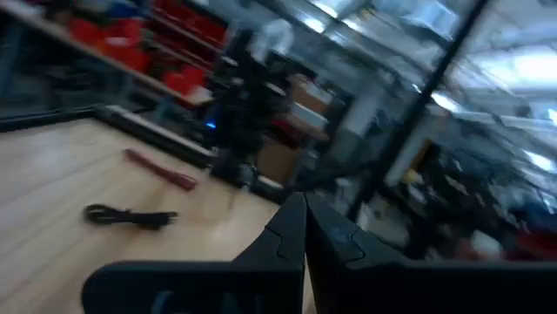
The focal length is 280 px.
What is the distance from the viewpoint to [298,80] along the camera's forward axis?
261.0cm

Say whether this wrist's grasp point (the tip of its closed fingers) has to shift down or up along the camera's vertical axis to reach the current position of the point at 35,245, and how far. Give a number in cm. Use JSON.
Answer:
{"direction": "down", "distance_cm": 7.0}

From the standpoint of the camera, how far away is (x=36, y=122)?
525 millimetres

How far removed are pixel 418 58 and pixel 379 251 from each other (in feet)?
16.156

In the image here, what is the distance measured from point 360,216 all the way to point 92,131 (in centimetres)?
68.8

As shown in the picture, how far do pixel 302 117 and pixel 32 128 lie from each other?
1.973m

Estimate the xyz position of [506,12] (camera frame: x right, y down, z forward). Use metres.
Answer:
(2.871, -1.871, 3.552)

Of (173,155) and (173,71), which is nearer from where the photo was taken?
(173,155)

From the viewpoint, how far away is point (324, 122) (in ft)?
7.773

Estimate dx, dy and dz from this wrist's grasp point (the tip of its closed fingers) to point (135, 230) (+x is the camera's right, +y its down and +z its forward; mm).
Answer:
(-214, 80, 283)

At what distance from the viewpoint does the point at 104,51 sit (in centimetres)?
194.5

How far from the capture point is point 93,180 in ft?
1.491

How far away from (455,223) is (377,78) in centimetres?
434.6

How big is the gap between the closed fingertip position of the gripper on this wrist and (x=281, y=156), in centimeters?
232.0

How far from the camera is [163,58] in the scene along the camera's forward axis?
6.734ft

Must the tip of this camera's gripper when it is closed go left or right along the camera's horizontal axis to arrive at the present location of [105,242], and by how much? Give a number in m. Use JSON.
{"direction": "left", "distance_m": 0.226}

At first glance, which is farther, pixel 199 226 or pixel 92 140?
pixel 92 140

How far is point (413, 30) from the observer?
4.034 meters

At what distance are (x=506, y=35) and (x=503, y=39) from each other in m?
0.078

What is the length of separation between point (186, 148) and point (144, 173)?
209mm

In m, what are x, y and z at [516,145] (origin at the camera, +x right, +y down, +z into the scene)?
(3.926, -0.244, 4.637)

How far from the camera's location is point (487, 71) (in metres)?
4.279

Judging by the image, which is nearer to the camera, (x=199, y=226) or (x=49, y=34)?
(x=199, y=226)

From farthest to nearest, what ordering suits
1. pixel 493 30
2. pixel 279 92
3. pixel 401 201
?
pixel 493 30 → pixel 401 201 → pixel 279 92

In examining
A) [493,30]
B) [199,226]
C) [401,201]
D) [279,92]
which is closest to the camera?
[199,226]

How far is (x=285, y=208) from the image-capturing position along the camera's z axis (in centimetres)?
8.9

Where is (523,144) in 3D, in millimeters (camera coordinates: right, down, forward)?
(3982, -254, 4569)
